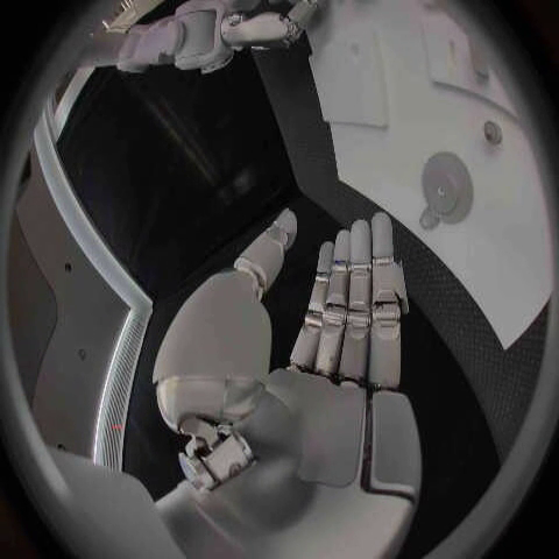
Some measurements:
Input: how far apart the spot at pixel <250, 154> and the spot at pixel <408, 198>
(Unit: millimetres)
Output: 1127
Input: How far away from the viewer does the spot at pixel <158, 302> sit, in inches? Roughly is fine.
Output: 61
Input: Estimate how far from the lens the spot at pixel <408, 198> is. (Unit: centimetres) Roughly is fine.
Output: 16
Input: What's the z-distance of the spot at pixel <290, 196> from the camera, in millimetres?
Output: 1302
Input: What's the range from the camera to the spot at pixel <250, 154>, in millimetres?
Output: 1002
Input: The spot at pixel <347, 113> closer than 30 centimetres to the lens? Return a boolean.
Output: true
